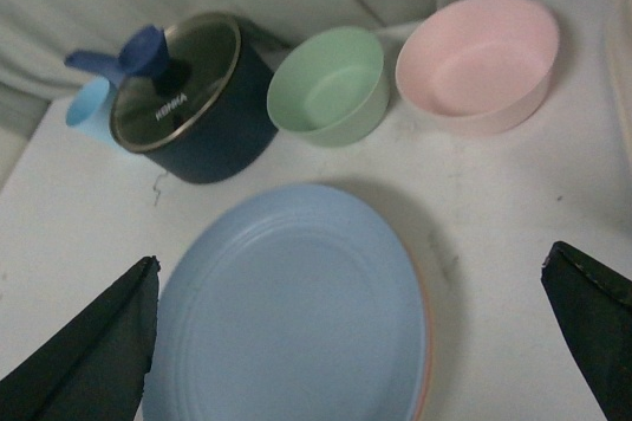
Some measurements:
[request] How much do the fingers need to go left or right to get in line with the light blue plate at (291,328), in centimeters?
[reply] Roughly 1.0 centimeters left.
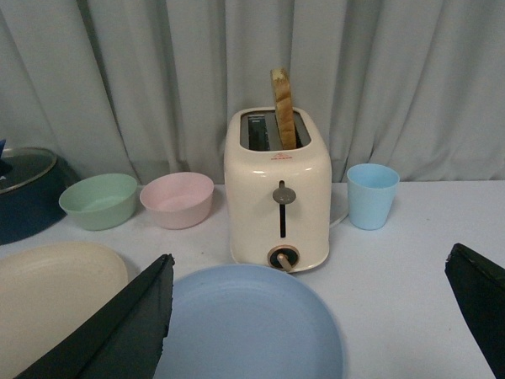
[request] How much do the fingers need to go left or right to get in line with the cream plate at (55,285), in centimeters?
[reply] Roughly 28.3 centimeters left.
